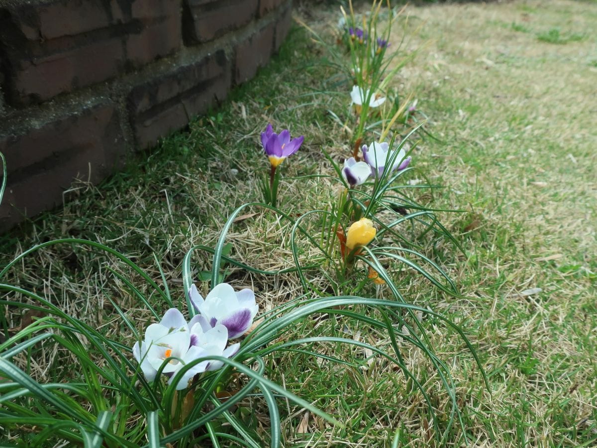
Input: With the gripper opened to 4 inches, will the clump of crocus at [180, 347] fit between the fingers? True or false?
Output: true
Input: Which of the white petal at [144, 361] and the red brick at [66, 69] is the camera farther from?
Output: the red brick
Input: Based on this photo, what's the distance between the clump of crocus at [180, 347] and the white petal at [144, 361]?
Output: about 1.2 inches
Input: I want to know how far the clump of crocus at [180, 347] is from the camera.
Output: about 19.8 inches
